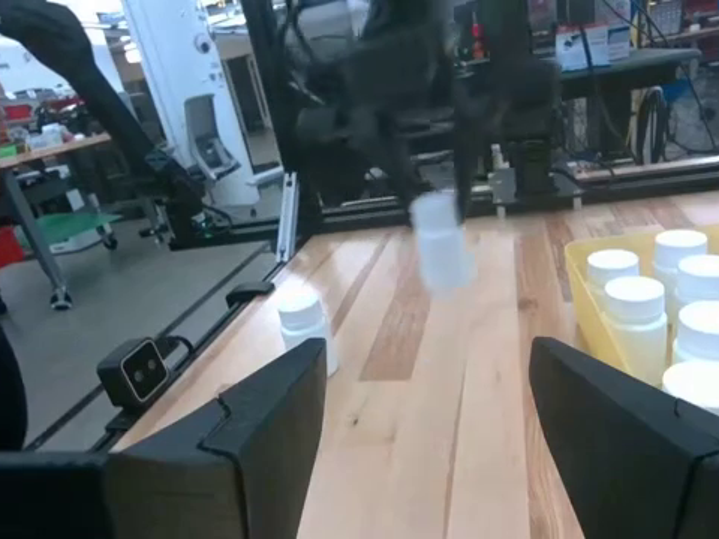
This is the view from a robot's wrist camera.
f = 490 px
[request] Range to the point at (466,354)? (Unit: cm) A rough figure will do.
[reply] 41 cm.
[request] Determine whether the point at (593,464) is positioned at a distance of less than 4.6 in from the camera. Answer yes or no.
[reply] Yes.
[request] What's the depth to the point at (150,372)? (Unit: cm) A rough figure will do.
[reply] 44 cm.
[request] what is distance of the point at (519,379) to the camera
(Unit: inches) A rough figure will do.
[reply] 14 in.
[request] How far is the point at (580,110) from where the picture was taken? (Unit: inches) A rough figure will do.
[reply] 44 in.
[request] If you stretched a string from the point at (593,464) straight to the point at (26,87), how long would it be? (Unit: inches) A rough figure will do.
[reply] 177 in.
